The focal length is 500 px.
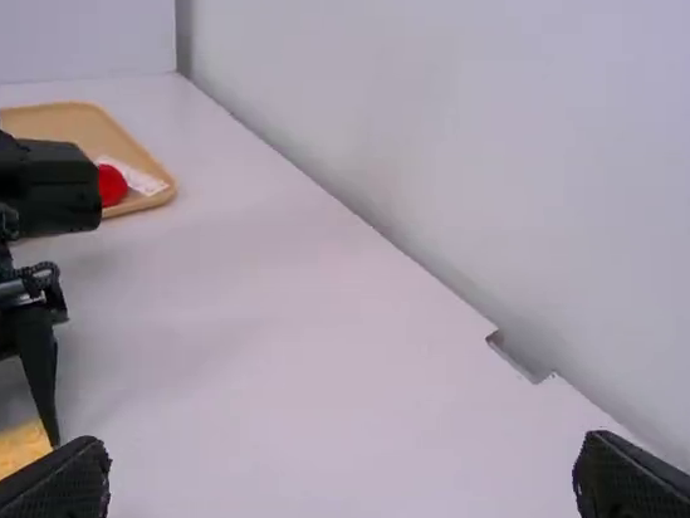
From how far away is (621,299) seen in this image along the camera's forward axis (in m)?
0.429

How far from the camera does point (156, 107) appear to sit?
756 millimetres

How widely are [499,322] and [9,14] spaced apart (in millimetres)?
763

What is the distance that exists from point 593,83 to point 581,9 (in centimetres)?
5.8

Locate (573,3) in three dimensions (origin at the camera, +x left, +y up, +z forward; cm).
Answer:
(-18.3, 20.5, 40.2)

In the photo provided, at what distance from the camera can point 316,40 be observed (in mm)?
635

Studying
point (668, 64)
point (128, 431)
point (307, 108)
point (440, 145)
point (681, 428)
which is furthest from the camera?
point (307, 108)

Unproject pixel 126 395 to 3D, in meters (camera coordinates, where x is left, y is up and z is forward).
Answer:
(0.162, -0.101, 0.359)

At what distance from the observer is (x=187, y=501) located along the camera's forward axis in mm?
307

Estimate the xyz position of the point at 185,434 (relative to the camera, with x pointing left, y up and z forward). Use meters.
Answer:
(0.113, -0.125, 0.343)

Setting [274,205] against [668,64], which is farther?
[274,205]

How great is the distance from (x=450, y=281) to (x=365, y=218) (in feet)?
0.488

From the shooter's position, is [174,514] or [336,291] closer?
[174,514]

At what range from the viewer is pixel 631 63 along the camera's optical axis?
382 millimetres

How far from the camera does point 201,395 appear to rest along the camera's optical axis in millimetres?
371

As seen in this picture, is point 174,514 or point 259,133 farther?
point 259,133

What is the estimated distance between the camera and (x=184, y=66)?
89.9cm

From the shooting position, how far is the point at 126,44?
2.641 feet

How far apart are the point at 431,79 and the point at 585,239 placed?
0.738 feet

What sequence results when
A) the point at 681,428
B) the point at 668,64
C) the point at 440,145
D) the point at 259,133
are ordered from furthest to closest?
the point at 259,133, the point at 440,145, the point at 681,428, the point at 668,64

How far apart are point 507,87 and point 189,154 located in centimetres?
40.9

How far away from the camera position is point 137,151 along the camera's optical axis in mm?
625

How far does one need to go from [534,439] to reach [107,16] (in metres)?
0.823
